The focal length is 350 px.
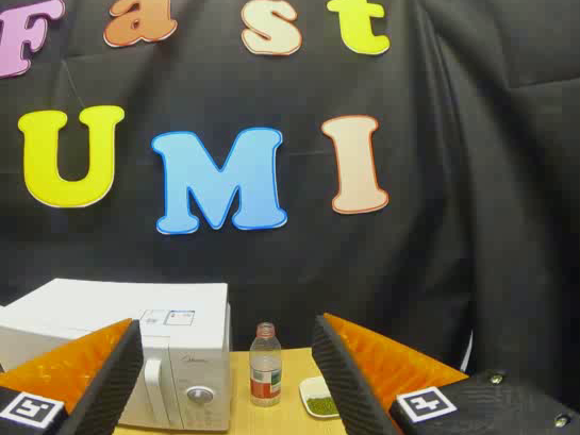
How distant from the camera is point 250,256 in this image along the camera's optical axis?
0.889 metres

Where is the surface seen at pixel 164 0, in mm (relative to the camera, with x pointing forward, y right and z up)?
(805, -363, 769)

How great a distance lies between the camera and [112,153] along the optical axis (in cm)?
80.2

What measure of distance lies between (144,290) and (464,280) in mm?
869

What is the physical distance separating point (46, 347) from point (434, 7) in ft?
4.852

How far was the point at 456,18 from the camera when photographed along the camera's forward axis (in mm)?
844

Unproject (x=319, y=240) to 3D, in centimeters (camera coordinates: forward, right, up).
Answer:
(91.6, 8.2, -7.2)

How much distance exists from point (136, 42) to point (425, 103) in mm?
911

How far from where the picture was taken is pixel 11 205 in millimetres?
738

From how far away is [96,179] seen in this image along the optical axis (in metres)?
0.796

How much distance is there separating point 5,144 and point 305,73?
93.2 centimetres

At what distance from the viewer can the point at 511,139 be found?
786 millimetres

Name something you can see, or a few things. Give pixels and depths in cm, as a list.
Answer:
- microwave (175, 369): 42.6 cm

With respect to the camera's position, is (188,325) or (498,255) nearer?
(188,325)

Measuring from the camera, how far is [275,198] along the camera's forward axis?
893mm

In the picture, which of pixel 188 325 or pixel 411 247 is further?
pixel 411 247

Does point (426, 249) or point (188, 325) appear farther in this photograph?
point (426, 249)

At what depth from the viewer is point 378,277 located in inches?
37.05
